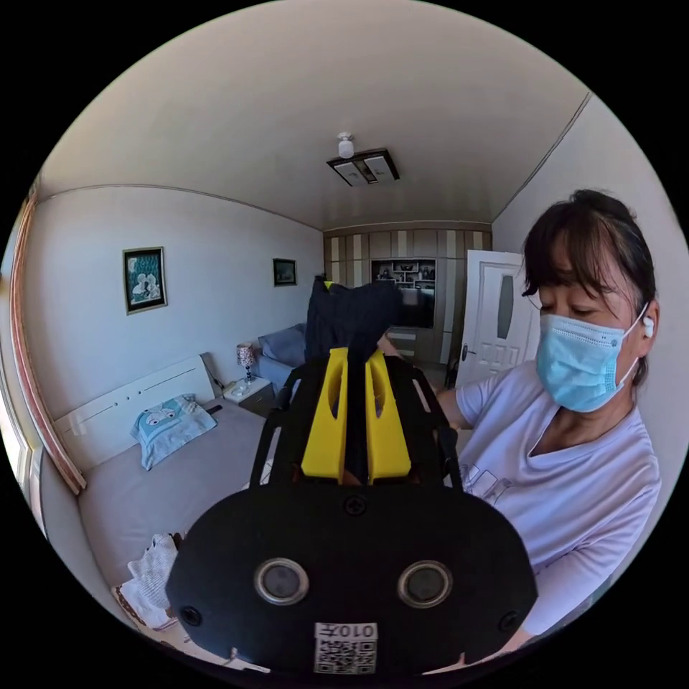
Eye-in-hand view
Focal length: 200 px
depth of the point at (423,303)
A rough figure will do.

4.8 m.

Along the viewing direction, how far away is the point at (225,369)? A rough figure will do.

2.9 m.

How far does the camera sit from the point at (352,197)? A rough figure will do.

3.1 m.

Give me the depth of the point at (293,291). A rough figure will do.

4.3 m.

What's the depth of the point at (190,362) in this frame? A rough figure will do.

2.3 m.

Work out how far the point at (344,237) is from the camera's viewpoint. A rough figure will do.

5.0 m.

